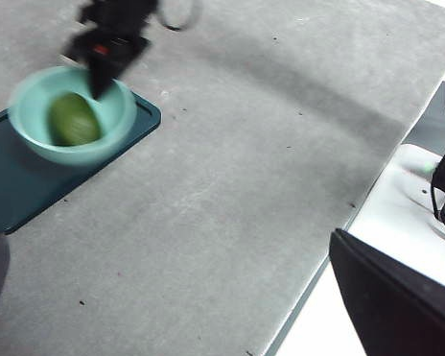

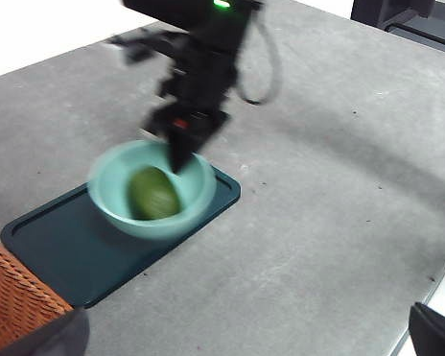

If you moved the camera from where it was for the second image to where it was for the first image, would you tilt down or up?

Down.

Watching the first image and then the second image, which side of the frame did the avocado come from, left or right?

Left.

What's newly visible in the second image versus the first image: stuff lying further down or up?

Up.

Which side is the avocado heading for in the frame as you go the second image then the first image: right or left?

Left.

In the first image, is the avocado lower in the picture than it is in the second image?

No.

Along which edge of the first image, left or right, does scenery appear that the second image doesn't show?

Right.

